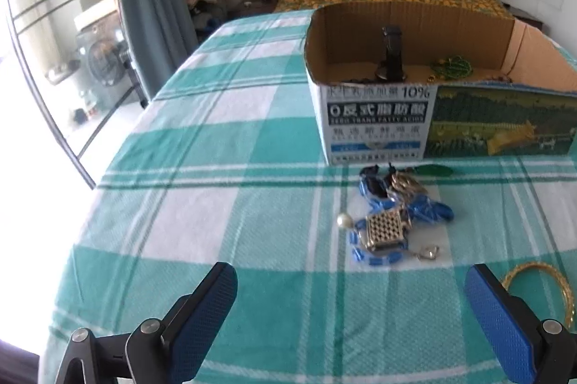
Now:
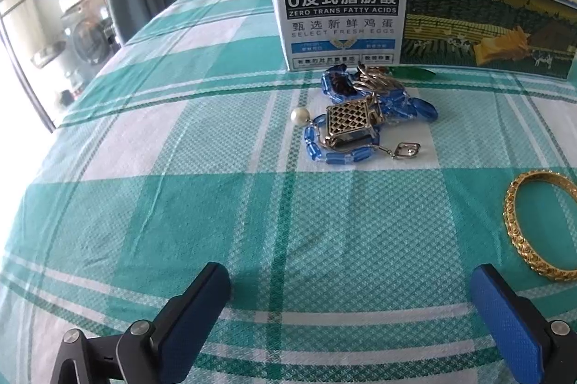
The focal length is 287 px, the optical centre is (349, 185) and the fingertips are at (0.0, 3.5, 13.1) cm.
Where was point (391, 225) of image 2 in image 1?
[416, 314]
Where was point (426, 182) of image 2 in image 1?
[442, 279]
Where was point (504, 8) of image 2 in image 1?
[516, 108]
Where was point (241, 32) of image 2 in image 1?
[275, 108]
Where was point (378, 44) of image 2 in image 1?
[406, 145]
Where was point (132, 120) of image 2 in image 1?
[183, 200]
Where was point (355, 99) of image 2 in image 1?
[389, 207]
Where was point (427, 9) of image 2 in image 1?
[449, 116]
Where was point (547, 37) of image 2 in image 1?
[552, 125]
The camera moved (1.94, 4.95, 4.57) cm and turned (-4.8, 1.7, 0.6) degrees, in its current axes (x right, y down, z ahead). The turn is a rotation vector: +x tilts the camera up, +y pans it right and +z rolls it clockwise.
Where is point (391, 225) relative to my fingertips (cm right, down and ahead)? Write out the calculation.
In image 1: (416, 314)
Lens distortion: too large to triangulate
Depth ≈ 12.7 cm
Right of the camera = (x - centre x) · depth / focal length = (391 - 349) · 12.7 / 287 = 1.9 cm
Down from the camera = (y - centre y) · depth / focal length = (225 - 185) · 12.7 / 287 = 1.8 cm
Offset = (right, down, depth) - fingertips = (1.9, 1.8, 12.7) - (0.0, 3.5, 13.1) = (1.9, -1.7, -0.4) cm
Is that point where the fingertips would close? maybe
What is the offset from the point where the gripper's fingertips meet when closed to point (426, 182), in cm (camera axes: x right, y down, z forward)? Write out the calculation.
In image 1: (442, 279)
Lens distortion: too large to triangulate
Depth ≈ 14.1 cm
Right of the camera = (x - centre x) · depth / focal length = (426 - 349) · 14.1 / 287 = 3.8 cm
Down from the camera = (y - centre y) · depth / focal length = (182 - 185) · 14.1 / 287 = -0.1 cm
Offset = (right, down, depth) - fingertips = (3.8, -0.1, 14.1) - (0.0, 3.5, 13.1) = (3.8, -3.6, 1.0) cm
Is that point where the fingertips would close? no
